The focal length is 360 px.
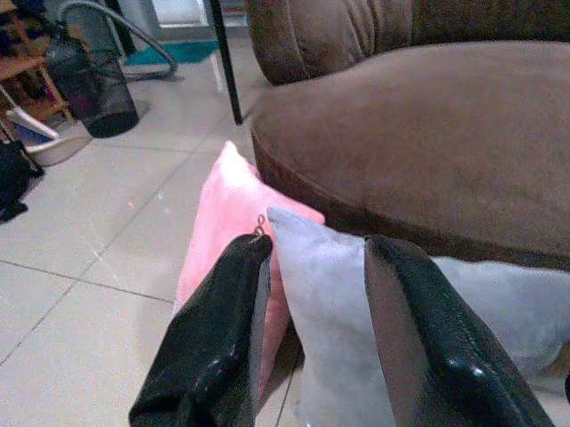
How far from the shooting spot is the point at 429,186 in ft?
1.219

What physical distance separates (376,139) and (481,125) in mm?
116

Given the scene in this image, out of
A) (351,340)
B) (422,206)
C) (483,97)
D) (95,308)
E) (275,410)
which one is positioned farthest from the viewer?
(95,308)

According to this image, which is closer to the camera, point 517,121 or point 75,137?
point 517,121

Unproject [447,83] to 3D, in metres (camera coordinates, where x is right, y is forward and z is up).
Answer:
(0.216, 0.493, 0.181)

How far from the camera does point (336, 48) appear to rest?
1.984ft

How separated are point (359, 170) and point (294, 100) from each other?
0.640ft

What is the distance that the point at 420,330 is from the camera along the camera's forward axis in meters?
0.063

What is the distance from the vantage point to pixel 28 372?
665mm

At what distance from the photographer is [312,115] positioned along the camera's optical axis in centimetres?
49.5

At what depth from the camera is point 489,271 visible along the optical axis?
0.268m

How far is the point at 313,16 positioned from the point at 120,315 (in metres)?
0.666

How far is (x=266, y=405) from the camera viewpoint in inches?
22.33

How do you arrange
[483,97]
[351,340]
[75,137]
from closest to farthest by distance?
[351,340]
[483,97]
[75,137]

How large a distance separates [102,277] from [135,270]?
7.6 cm

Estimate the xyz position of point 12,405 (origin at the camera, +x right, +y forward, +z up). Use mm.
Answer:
(-482, 624, -329)

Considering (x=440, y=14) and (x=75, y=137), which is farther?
(x=75, y=137)

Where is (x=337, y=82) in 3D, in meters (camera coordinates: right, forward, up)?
(0.072, 0.555, 0.205)

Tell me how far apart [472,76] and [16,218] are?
117.0 centimetres

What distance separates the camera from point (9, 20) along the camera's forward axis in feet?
4.170

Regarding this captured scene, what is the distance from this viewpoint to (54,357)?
683 millimetres

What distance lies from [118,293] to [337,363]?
23.91 inches

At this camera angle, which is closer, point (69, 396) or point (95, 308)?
point (69, 396)
